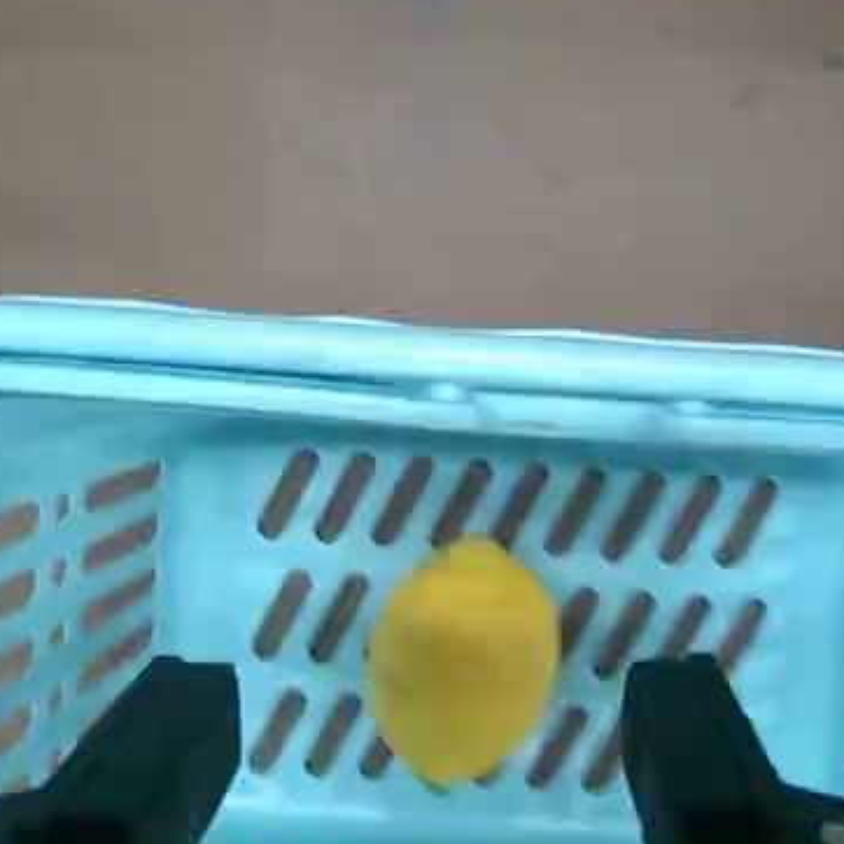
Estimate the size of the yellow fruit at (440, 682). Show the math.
Real size ≈ 7.5 cm
Endpoints: (384, 739), (542, 581)
Size in the image = sqrt((542 - 384)^2 + (739 - 581)^2) = 223 px
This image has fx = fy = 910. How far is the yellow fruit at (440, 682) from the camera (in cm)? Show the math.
Depth = focal length * real size / size in the image = 910 * 7.5 / 223 = 30.6 cm
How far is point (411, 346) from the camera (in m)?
0.16
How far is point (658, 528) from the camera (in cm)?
34.4
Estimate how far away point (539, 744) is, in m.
0.35
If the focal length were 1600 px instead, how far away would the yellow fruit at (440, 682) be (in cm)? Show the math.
Depth = focal length * real size / size in the image = 1600 * 7.5 / 223 = 53.8 cm
